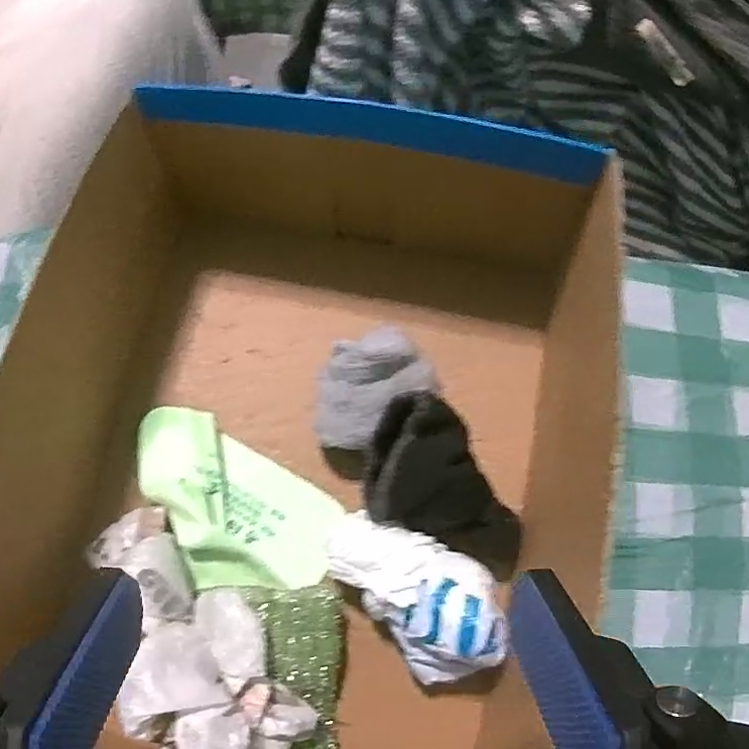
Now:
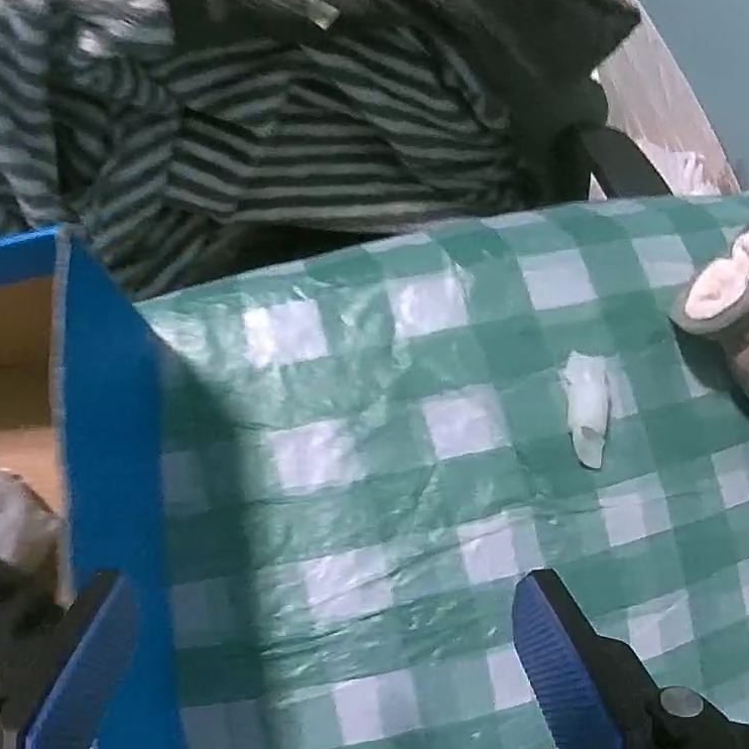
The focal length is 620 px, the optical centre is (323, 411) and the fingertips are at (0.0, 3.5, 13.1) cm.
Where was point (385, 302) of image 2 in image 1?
[715, 309]
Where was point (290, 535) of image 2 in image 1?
[634, 459]
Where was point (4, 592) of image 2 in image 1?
[428, 428]
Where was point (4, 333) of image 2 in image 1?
[448, 216]
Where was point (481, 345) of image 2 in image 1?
out of view
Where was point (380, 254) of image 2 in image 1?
[711, 274]
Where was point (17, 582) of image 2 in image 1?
[446, 421]
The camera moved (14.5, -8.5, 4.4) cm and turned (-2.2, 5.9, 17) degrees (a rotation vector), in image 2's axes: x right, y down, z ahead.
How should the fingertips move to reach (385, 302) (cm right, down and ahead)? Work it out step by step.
In image 1: (715, 309)
Lens distortion: too large to triangulate
Estimated depth ≈ 29.4 cm
Right of the camera = (x - centre x) · depth / focal length = (385 - 323) · 29.4 / 620 = 2.9 cm
Down from the camera = (y - centre y) · depth / focal length = (302 - 411) · 29.4 / 620 = -5.2 cm
From the fingertips = (right, down, depth) - fingertips = (2.9, -5.2, 29.4) - (0.0, 3.5, 13.1) = (2.9, -8.7, 16.3) cm
Between the fingers? no
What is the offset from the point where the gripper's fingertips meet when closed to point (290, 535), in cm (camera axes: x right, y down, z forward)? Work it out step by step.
In image 1: (634, 459)
Lens distortion: too large to triangulate
Estimated depth ≈ 27.0 cm
Right of the camera = (x - centre x) · depth / focal length = (290 - 323) · 27.0 / 620 = -1.4 cm
Down from the camera = (y - centre y) · depth / focal length = (535 - 411) · 27.0 / 620 = 5.4 cm
From the fingertips = (right, down, depth) - fingertips = (-1.4, 5.4, 27.0) - (0.0, 3.5, 13.1) = (-1.4, 1.9, 13.9) cm
Between the fingers? no
